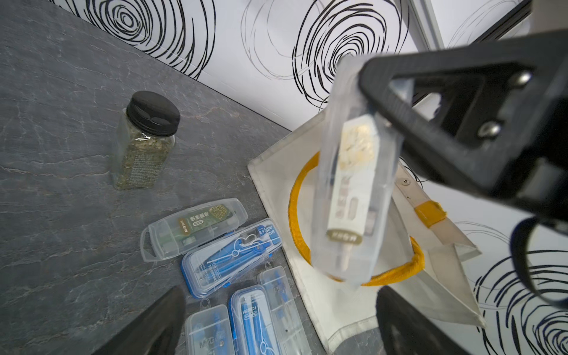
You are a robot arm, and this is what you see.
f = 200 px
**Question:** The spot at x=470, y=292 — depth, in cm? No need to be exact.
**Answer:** 21

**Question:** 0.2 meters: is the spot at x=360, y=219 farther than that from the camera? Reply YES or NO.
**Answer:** NO.

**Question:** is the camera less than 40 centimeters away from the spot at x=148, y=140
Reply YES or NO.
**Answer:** YES.

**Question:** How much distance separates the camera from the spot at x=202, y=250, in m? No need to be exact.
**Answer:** 0.24

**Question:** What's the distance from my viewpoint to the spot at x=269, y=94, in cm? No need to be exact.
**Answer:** 57

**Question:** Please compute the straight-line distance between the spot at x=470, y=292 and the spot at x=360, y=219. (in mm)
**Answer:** 198

